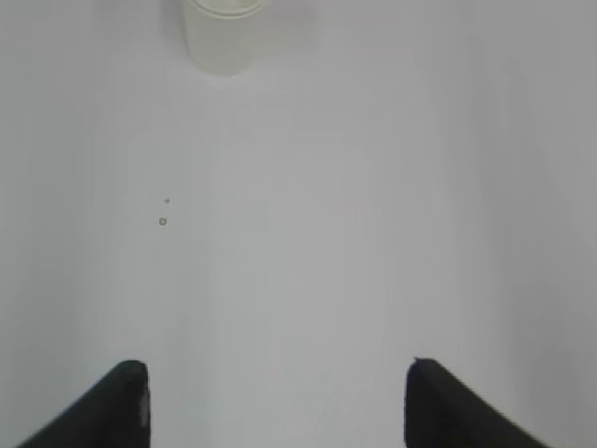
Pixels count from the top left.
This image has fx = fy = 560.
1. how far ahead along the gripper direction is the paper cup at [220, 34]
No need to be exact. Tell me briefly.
35 centimetres from the fingertips.
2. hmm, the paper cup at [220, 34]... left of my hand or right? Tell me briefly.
Hmm, left.
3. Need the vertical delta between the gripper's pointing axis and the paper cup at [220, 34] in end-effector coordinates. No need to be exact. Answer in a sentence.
Go 8 centimetres up.
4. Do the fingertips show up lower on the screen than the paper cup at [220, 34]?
Yes.
